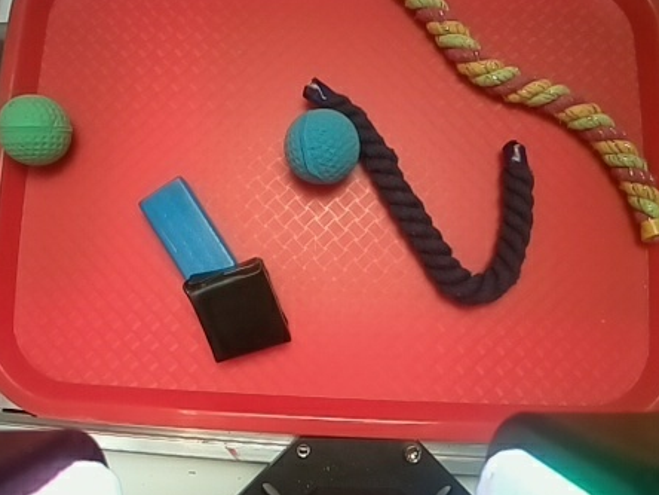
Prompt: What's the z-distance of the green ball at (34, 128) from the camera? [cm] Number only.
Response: 26.9

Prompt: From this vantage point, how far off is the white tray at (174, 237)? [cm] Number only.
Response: not in view

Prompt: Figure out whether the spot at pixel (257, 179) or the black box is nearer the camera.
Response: black box

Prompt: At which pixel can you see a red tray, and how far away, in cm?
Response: (129, 11), 31.7 cm

